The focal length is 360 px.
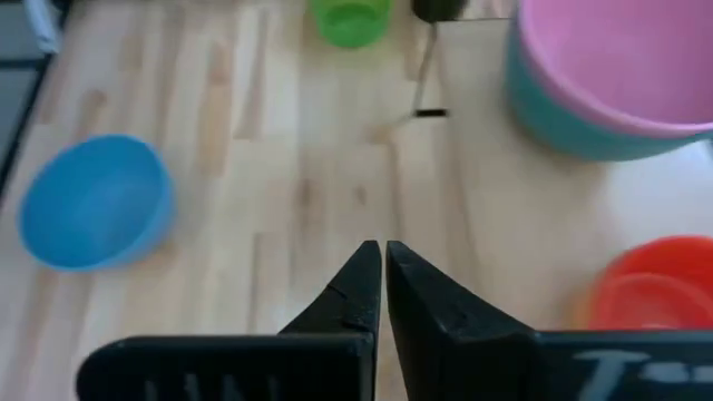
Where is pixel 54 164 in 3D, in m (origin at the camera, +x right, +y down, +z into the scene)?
(-0.323, -0.042, 0.386)

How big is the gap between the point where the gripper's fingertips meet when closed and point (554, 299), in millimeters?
182

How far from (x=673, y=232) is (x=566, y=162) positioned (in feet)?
0.275

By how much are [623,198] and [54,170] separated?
536mm

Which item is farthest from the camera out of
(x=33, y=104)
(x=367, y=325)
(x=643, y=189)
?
(x=33, y=104)

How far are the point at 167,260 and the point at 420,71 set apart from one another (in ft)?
1.325

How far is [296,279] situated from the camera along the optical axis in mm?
400

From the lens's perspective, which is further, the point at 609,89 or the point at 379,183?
the point at 379,183

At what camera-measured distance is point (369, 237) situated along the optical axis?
16.36 inches

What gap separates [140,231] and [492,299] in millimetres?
388

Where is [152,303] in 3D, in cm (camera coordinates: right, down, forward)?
(-22.2, 11.0, 39.6)

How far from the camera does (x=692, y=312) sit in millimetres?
212

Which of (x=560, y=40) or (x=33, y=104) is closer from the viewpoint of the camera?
(x=560, y=40)

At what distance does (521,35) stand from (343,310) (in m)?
0.222

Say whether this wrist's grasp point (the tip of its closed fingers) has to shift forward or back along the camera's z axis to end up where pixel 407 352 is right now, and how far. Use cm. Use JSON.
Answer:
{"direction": "back", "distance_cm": 2.5}

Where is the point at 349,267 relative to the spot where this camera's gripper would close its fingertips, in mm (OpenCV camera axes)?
(-12, -3, -23)

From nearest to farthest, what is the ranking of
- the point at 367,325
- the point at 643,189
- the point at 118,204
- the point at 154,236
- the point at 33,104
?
1. the point at 367,325
2. the point at 643,189
3. the point at 154,236
4. the point at 118,204
5. the point at 33,104

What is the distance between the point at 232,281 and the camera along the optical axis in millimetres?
402

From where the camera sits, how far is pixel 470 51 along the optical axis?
1.066 ft

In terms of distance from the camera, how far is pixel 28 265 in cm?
41.7

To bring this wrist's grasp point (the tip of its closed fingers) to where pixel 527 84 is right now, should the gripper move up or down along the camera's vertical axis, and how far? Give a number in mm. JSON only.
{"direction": "up", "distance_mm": 94}

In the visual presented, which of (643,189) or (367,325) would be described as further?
(643,189)

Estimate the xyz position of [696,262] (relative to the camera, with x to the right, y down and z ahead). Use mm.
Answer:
(190, 33, 200)

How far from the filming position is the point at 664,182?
26.7cm

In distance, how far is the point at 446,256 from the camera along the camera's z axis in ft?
1.323

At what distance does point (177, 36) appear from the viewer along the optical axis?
550mm

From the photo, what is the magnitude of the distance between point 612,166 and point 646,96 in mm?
53
